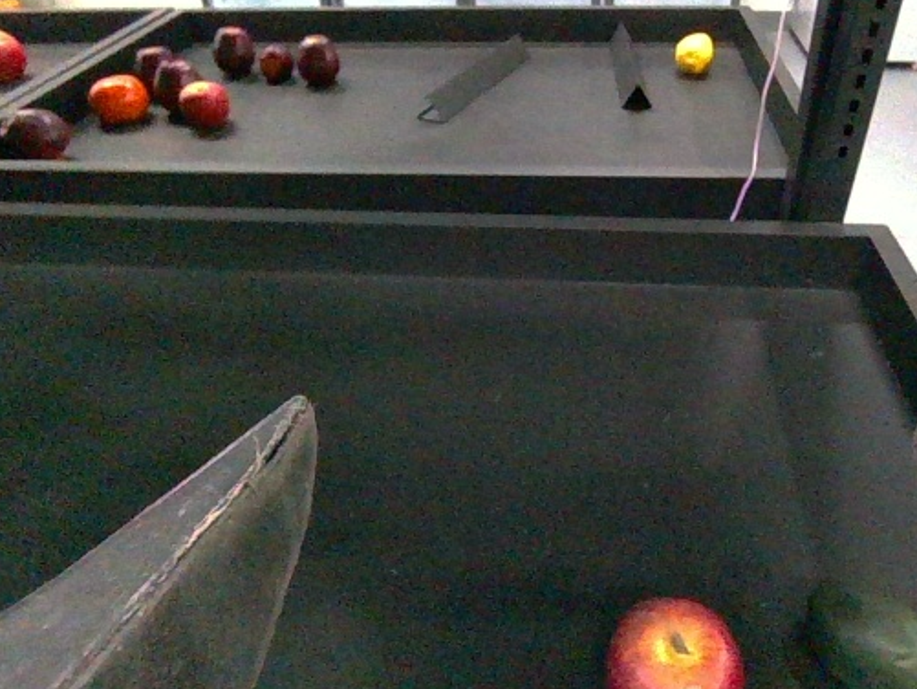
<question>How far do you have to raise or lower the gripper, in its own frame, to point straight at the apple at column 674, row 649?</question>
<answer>It's 32.5cm down.</answer>
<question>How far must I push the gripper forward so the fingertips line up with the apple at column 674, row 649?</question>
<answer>Looks like 17.2cm.</answer>
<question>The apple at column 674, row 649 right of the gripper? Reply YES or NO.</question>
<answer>YES</answer>
